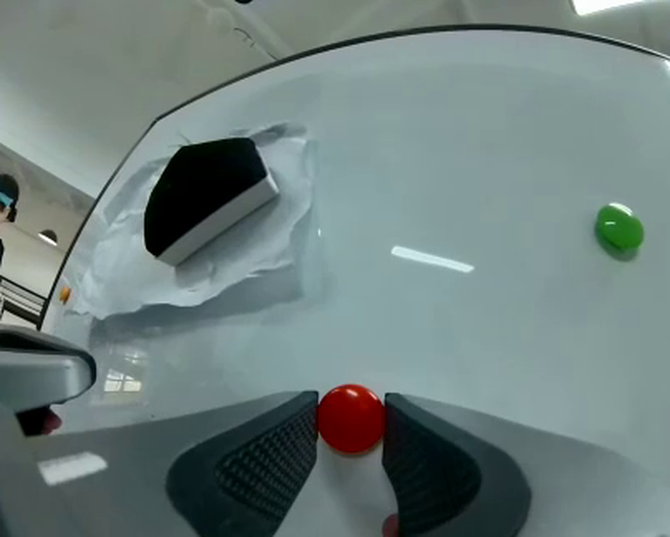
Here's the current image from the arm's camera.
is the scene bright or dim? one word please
bright
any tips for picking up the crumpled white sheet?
lift off whatever is resting on it first, then pinch it gently so it doesn't tear.
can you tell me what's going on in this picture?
a gripper holds a round red piece over a glossy white surface, with a black and white block on a crumpled white sheet and a round green piece nearby.
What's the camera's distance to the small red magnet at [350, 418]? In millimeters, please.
105 millimeters
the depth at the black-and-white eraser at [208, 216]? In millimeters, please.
169 millimeters
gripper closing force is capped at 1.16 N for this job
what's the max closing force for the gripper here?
1.16 N
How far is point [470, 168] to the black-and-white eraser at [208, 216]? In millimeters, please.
183 millimeters
